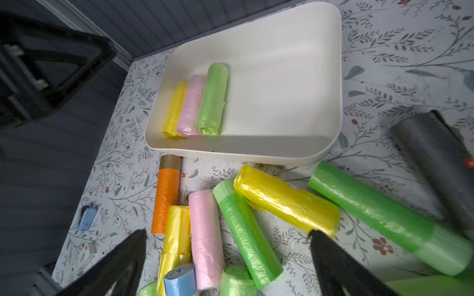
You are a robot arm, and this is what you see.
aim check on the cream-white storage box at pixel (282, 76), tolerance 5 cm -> no
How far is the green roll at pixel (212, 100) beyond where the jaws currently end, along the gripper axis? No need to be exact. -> Looks like 11 in.
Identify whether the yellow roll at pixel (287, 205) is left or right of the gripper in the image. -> Going by the photo, right.
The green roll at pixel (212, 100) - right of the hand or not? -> no
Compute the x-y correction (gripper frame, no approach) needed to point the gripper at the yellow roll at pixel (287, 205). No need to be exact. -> Move 3 in right and 3 in down.
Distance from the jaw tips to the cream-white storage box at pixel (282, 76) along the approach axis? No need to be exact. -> That'd be 12 in.
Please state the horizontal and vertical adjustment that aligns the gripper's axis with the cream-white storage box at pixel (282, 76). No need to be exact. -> Go 4 in right and 2 in up.
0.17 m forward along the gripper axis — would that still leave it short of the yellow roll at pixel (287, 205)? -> no
